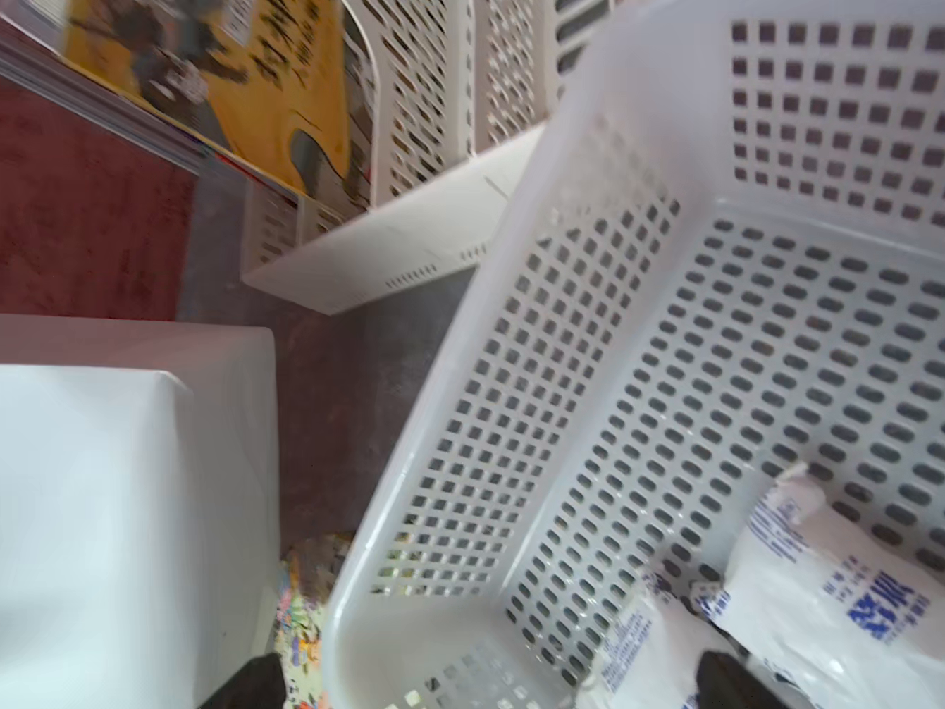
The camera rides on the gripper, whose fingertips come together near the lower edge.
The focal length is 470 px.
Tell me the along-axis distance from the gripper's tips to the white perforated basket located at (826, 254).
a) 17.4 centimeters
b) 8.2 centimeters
a
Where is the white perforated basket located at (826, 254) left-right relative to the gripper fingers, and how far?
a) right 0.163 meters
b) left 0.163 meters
a
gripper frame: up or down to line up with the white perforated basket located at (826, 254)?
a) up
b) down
a
